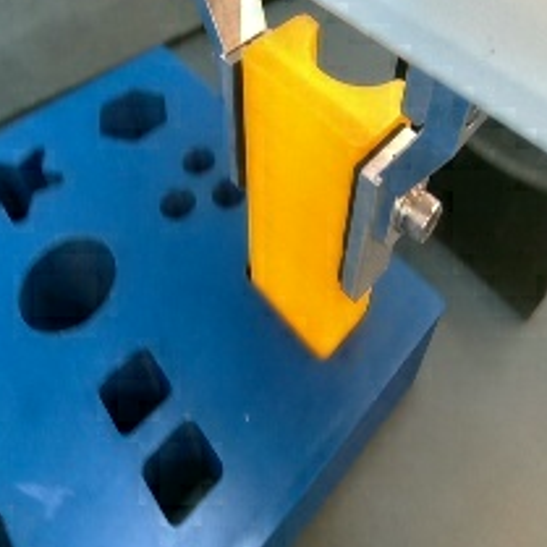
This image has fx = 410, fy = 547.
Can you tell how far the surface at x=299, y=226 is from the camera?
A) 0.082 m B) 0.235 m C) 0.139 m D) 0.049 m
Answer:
C)
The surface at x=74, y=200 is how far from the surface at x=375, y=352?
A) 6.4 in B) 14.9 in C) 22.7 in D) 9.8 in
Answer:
A)
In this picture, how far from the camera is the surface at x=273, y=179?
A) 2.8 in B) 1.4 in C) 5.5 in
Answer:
C)
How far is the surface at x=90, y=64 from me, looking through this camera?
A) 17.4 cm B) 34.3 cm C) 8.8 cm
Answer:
B)
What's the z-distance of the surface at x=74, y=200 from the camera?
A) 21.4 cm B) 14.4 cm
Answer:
A)
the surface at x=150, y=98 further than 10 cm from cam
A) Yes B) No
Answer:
A)
